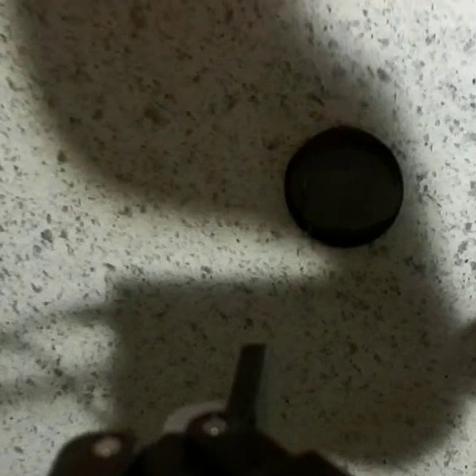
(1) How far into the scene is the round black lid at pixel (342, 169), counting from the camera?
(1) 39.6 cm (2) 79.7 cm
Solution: 1
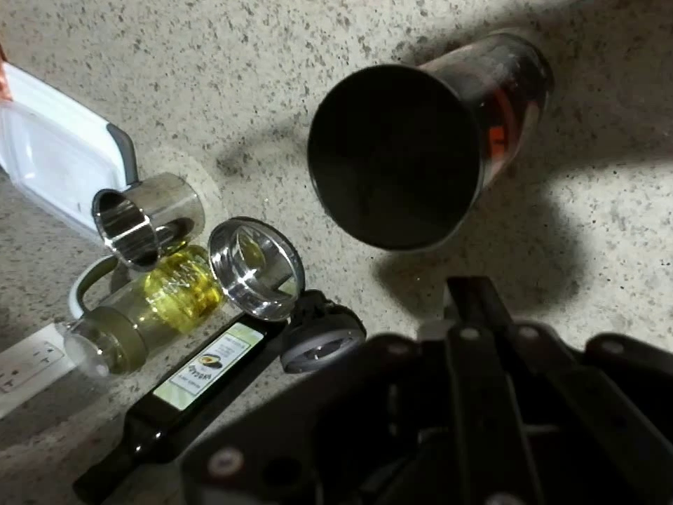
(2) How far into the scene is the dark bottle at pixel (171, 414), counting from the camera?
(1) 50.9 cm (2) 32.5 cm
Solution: 1
